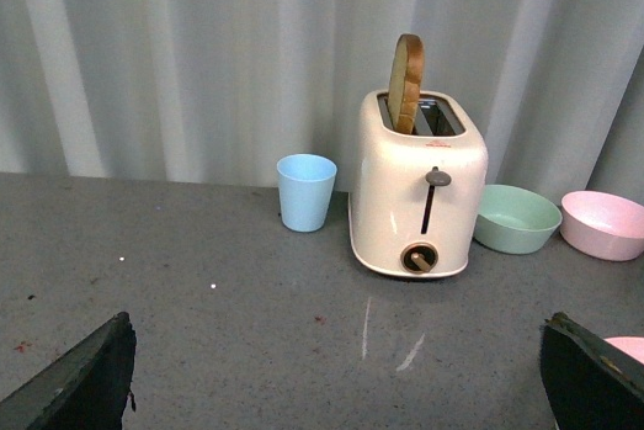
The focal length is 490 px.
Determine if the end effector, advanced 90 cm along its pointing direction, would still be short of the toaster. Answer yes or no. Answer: no
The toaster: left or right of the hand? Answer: Easy: right.
